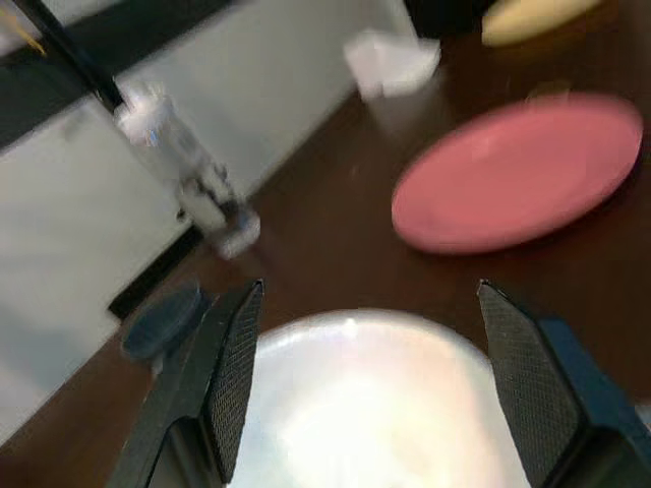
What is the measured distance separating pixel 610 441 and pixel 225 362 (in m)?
0.064

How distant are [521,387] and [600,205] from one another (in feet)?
0.794

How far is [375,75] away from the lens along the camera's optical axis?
77.6 centimetres

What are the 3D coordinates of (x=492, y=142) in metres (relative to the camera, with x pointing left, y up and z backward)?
(-0.167, 0.096, -0.413)

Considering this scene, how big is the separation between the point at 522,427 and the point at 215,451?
61mm

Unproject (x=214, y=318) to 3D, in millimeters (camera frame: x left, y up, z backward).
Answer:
(23, -17, -86)

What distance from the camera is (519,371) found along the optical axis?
3.40 inches

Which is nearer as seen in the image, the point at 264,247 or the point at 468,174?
the point at 468,174

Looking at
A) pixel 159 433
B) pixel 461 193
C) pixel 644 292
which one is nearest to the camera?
pixel 159 433

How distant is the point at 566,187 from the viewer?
0.306 metres

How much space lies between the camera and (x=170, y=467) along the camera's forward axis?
0.062 m

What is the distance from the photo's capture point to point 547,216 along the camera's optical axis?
284mm

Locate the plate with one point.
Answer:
(376, 406)

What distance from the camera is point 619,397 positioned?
6.7cm

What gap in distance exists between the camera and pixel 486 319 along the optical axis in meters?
0.106

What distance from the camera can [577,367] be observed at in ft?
0.236

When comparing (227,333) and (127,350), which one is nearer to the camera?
(227,333)

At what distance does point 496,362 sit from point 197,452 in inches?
2.77
